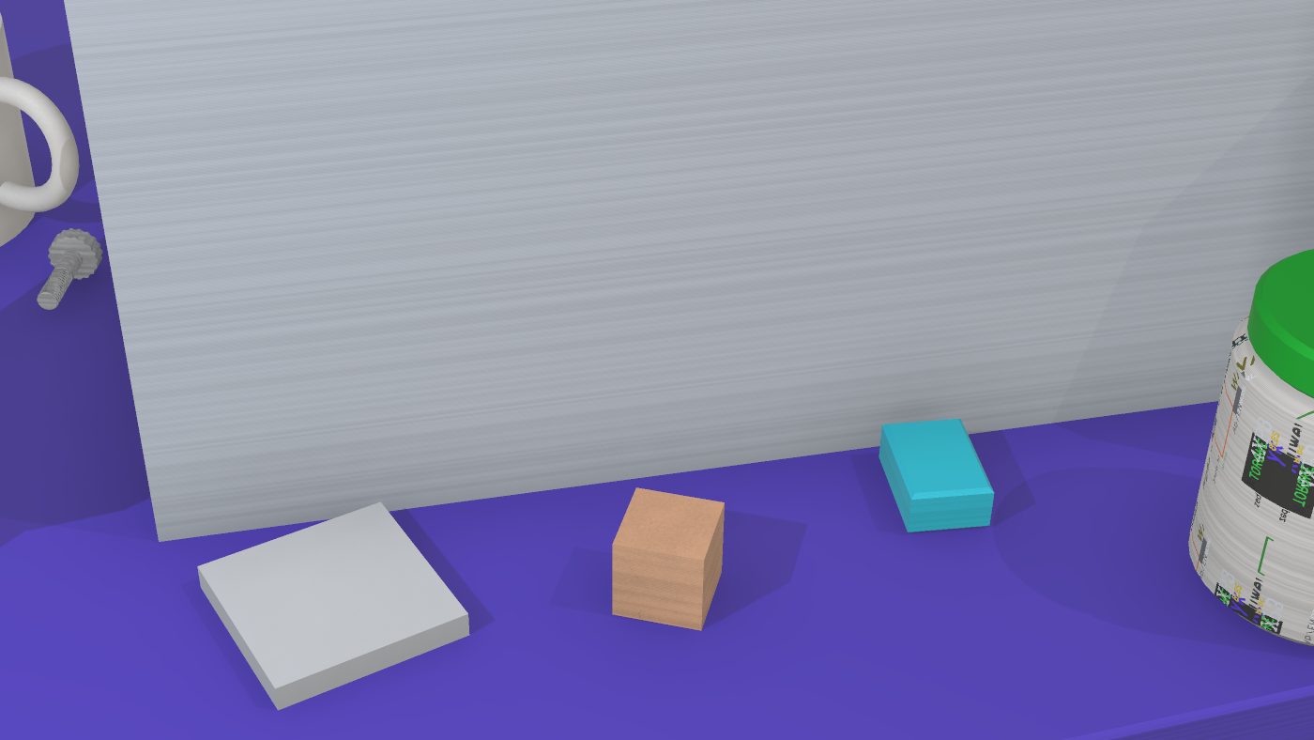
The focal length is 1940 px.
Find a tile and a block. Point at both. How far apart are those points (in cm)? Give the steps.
Tile: pixel (331, 604), depth: about 59.0 cm
Block: pixel (936, 475), depth: about 63.3 cm
Difference in the image plane: about 19.3 cm
Depth difference = 63.3 - 59.0 = 4.3 cm
Straight-line distance = sqrt(difference in the image plane^2 + depth difference^2) = sqrt(19.3^2 + 4.3^2) = 19.8 cm
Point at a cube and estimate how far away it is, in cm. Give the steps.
Pixel: (667, 559)
Edge pixels: (655, 621), (677, 495)
Size in pixels = sqrt((677 - 655)^2 + (621 - 495)^2) = 128 px
Actual size: about 3.9 cm
Depth = focal length * actual size / size in pixels = 1940 * 3.9 / 128 = 59.1 cm
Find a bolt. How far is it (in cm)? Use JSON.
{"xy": [68, 264], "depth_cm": 73.8}
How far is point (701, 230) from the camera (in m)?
0.605
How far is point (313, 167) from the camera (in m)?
0.563
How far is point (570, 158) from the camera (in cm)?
58.0
